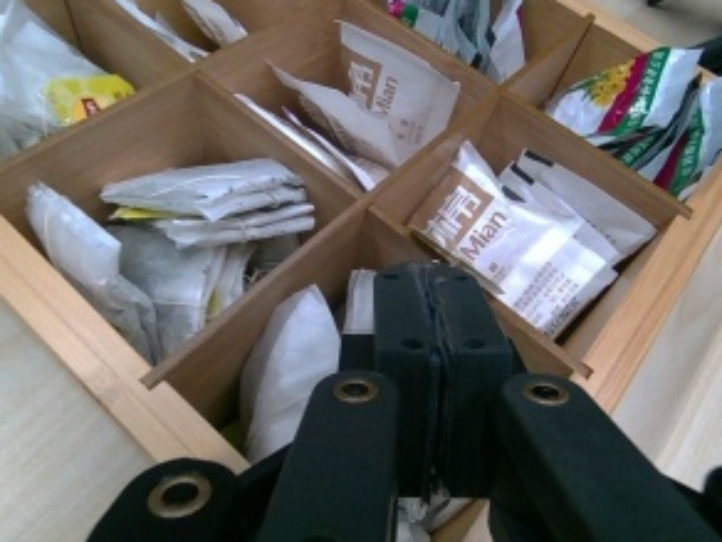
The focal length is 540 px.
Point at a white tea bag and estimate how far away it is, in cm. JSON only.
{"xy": [82, 251], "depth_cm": 12.8}
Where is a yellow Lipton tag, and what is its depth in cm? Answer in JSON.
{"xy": [80, 95], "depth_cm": 16.3}
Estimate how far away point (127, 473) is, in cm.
17.1
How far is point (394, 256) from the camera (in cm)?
15.1
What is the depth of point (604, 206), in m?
0.18
